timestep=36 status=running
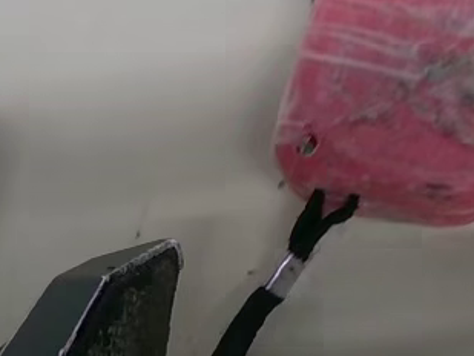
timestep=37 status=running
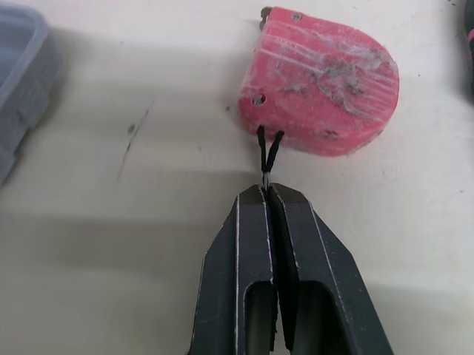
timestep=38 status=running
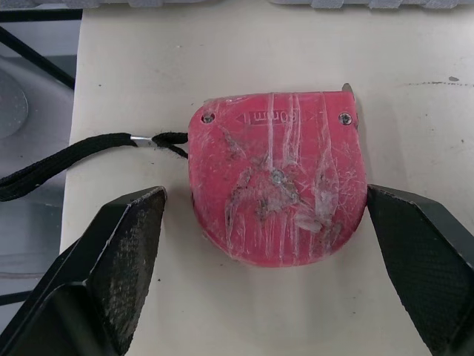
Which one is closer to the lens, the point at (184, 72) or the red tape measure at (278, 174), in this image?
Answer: red tape measure at (278, 174)
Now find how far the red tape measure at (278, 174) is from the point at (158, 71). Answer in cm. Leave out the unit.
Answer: 6.6
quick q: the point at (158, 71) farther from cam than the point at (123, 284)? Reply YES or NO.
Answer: YES.
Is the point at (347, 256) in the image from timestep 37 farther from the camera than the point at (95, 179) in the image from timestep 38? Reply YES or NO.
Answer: NO.
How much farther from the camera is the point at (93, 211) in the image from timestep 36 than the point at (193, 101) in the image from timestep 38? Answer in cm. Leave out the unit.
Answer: 2.2
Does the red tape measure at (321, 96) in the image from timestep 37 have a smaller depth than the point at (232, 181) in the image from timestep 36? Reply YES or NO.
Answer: YES.
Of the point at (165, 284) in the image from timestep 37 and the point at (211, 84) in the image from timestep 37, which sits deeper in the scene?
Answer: point at (211, 84) in the image from timestep 37
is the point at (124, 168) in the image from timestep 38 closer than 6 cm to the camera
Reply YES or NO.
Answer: NO.
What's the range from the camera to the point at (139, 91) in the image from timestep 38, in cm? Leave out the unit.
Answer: 11.3
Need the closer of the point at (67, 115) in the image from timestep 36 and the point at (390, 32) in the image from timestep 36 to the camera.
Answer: point at (390, 32) in the image from timestep 36
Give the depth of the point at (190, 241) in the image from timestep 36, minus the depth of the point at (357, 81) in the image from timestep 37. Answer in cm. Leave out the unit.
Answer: 2.2
